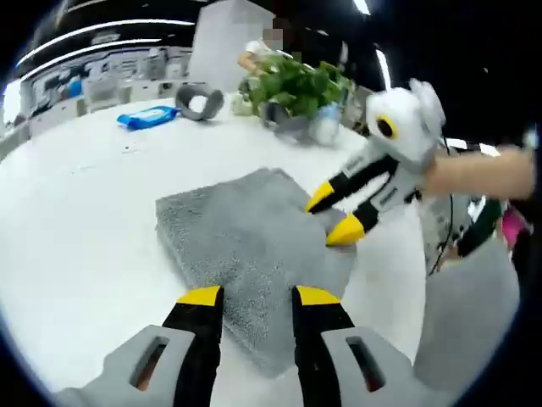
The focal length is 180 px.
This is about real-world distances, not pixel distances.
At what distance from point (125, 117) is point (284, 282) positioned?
0.531 m

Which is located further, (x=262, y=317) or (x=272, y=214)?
(x=272, y=214)

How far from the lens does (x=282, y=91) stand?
0.489 m

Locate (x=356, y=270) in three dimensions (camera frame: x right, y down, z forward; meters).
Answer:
(0.115, 0.080, 0.192)

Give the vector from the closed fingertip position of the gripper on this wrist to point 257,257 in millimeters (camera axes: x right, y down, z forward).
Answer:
(-3, -10, 15)

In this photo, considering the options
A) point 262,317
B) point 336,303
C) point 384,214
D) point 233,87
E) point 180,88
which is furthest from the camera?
point 233,87

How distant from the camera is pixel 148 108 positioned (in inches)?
20.57

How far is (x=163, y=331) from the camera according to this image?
5.1 cm

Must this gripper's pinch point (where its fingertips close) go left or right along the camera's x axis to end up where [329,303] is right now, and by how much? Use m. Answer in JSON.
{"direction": "right", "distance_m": 0.038}

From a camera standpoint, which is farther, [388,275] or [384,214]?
[388,275]

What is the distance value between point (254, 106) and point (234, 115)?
9.8cm

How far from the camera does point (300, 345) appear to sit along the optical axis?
6.4 centimetres

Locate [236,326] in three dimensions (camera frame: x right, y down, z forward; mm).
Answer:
(-18, 79, 98)

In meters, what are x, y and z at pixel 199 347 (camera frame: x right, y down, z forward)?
(-0.025, 0.055, 0.050)

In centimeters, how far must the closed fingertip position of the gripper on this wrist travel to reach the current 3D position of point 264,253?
2.4

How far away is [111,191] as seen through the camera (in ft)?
0.576

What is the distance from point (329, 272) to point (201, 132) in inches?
15.95

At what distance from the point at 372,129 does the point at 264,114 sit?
0.447 m

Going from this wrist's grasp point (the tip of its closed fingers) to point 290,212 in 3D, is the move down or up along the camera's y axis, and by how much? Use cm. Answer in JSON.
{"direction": "up", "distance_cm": 4.3}

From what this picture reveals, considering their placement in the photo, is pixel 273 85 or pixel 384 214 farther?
pixel 273 85

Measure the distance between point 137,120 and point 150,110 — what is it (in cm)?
11.6

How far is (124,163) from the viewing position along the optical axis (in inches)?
8.94

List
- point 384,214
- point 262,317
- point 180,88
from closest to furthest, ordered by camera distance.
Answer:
1. point 262,317
2. point 384,214
3. point 180,88

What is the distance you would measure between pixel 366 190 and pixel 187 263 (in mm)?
429

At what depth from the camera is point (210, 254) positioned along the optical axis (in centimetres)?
13.1

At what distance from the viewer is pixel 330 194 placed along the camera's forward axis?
0.207 metres

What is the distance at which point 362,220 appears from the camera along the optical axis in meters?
0.165
